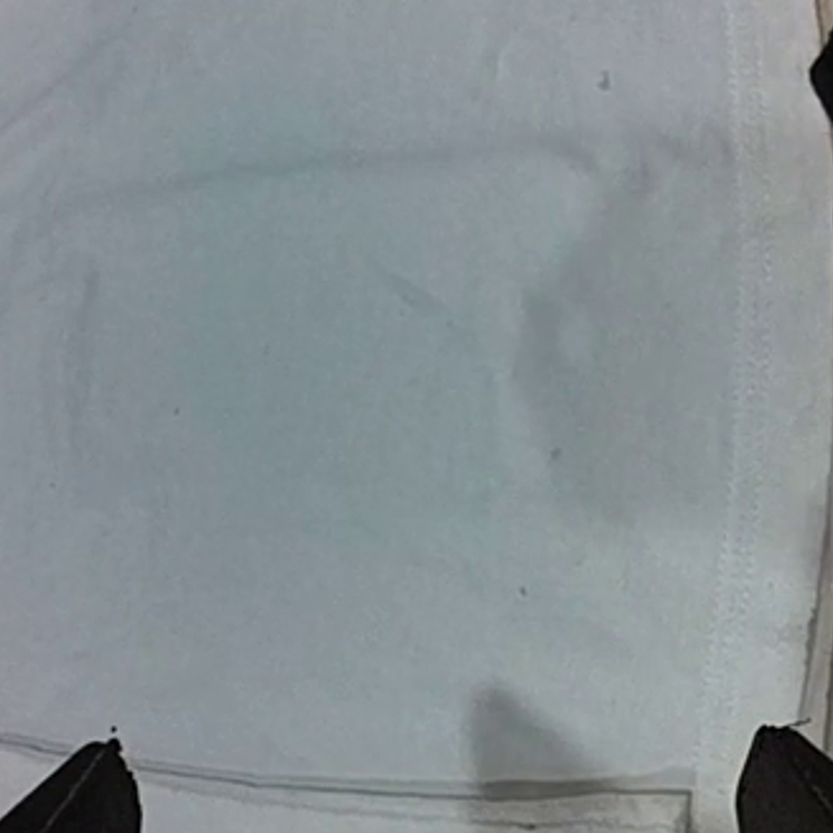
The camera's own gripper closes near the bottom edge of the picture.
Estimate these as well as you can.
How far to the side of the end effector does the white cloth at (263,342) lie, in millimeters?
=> Left 42 millimeters
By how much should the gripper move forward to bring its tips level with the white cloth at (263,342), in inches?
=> 5.2 inches
